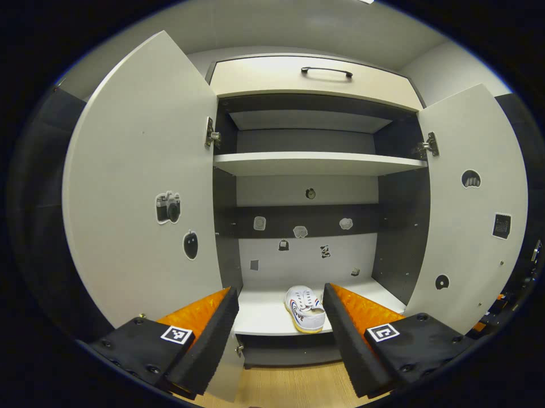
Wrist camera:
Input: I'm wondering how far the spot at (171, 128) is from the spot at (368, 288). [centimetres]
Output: The distance of the spot at (368, 288) from the spot at (171, 128) is about 71.8 centimetres.
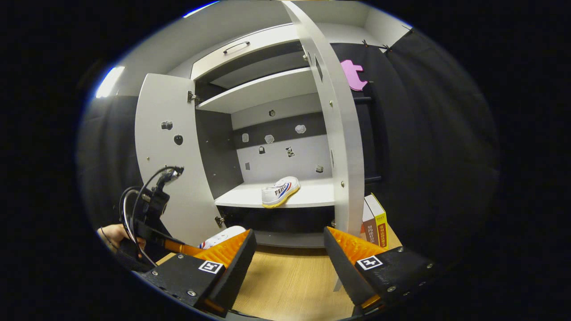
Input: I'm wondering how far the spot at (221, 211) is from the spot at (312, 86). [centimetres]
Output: The distance of the spot at (312, 86) from the spot at (221, 211) is about 74.6 centimetres.
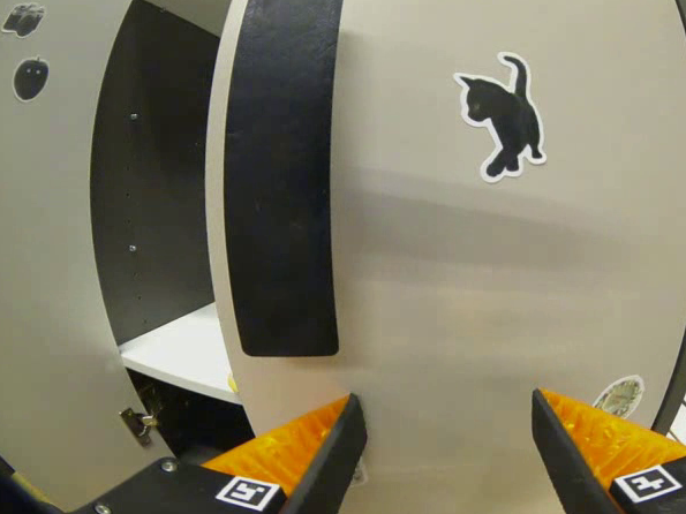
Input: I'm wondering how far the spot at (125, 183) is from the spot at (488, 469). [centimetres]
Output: The distance of the spot at (488, 469) from the spot at (125, 183) is about 45.4 centimetres.
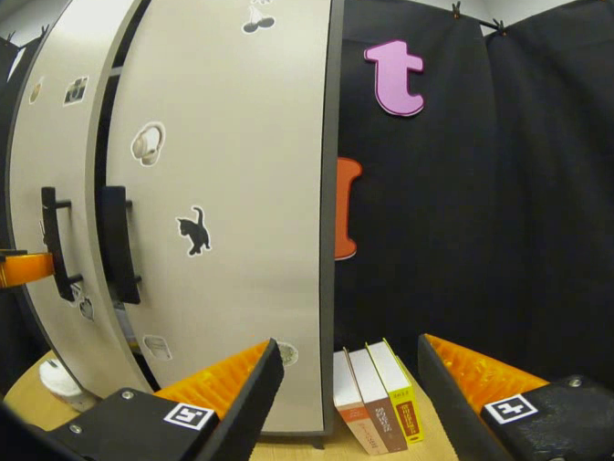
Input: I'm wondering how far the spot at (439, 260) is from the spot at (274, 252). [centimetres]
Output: The distance of the spot at (274, 252) from the spot at (439, 260) is about 64.2 centimetres.
